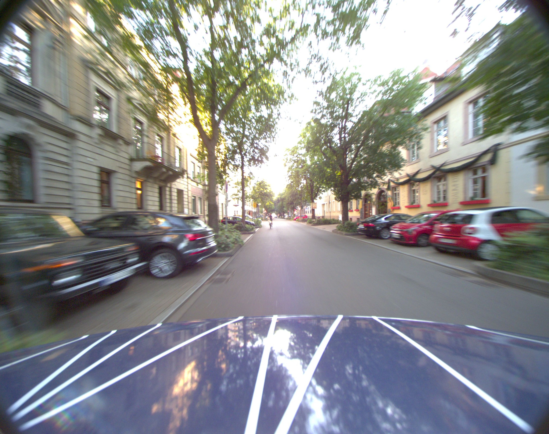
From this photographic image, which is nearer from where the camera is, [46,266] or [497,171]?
[46,266]

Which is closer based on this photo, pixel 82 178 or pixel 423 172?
pixel 82 178

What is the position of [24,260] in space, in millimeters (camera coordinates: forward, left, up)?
(2607, 3397, -564)

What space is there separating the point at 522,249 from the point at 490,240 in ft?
5.94

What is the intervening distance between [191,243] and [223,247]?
9.40 feet

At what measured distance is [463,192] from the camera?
11.7 meters

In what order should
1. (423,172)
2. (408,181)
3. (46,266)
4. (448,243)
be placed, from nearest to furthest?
(46,266)
(448,243)
(423,172)
(408,181)

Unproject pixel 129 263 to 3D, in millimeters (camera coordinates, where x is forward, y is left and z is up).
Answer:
(3605, 2740, -821)

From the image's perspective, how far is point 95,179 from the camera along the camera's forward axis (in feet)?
28.7

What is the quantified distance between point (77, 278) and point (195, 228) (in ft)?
8.89

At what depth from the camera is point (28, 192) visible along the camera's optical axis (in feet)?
22.3

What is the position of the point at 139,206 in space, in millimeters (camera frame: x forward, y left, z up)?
(12435, 8780, 816)

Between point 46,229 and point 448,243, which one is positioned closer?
point 46,229

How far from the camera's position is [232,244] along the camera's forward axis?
26.3ft

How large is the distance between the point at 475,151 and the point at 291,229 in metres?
14.1

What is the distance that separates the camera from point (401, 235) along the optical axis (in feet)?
27.8

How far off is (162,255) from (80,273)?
2.10 meters

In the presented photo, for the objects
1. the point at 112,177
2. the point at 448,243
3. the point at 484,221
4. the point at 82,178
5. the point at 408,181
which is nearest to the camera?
the point at 484,221

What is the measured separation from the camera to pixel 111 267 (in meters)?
3.16

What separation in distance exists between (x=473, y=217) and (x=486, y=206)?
7.08 meters

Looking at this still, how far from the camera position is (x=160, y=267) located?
4.63 meters

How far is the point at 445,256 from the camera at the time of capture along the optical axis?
690cm

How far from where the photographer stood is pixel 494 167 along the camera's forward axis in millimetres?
10004
